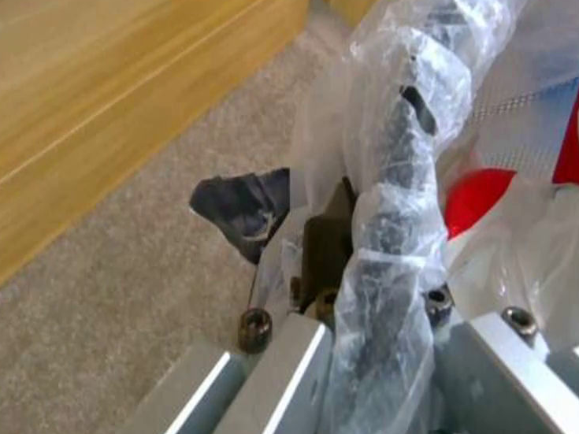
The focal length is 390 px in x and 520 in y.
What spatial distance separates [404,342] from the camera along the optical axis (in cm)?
9.0

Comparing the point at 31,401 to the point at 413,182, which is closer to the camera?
the point at 413,182

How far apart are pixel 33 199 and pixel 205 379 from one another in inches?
13.37

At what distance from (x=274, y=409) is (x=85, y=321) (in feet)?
1.152

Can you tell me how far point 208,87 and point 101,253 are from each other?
0.194 metres

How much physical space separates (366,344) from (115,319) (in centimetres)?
33.6

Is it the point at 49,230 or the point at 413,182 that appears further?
the point at 49,230

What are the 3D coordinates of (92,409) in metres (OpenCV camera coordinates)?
(-0.164, 0.121, 0.336)

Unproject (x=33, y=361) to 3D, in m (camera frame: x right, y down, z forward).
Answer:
(-0.218, 0.093, 0.347)

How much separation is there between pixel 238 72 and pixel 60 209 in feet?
0.826

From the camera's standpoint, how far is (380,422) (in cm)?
8.8

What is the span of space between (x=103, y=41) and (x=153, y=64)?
0.164 ft

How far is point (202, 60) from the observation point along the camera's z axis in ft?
1.483

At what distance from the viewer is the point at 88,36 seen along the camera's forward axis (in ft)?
1.306

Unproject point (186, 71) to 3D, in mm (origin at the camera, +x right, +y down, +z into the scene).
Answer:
(-114, -123, 440)

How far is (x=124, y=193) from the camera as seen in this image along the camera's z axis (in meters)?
0.427

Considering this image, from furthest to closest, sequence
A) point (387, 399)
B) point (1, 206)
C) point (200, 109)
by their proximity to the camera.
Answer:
point (200, 109) → point (1, 206) → point (387, 399)

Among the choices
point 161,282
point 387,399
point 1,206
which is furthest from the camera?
point 161,282

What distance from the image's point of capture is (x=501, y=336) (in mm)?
79

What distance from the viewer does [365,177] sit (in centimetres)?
10.9

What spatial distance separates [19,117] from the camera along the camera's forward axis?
1.129ft

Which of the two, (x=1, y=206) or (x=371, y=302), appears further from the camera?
(x=1, y=206)

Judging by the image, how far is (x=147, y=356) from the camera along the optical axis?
36.1 centimetres
